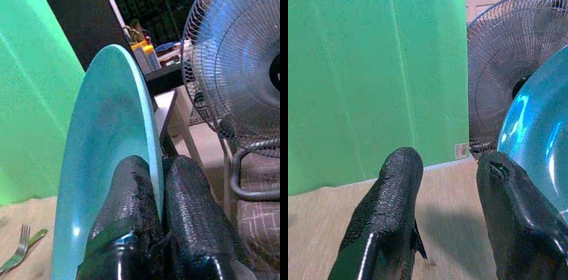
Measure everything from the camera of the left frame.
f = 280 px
(1) Let me know the depth of the fork at column 3, row 271. Use cm. Answer in JSON.
Solution: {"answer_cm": 38.5}
(2) Work out how far the spot at pixel column 194, row 83 is from the camera's viewpoint. Use cm. Answer in JSON.
Solution: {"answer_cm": 63.2}
(3) the camera and the plate at column 99, row 188 less than 9cm apart? Answer in JSON.
Solution: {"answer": false}
(4) Looking at this photo, is the spot at pixel column 270, row 216 or the spot at pixel column 22, row 261 farther from where the picture was taken? Answer in JSON.
Solution: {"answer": "spot at pixel column 270, row 216"}
(5) Say the depth of the spot at pixel column 37, row 49. Use cm. Answer in JSON.
Solution: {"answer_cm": 36.9}
(6) depth from camera for the spot at pixel column 205, row 9
Use cm. Answer in JSON.
Solution: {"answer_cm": 53.7}
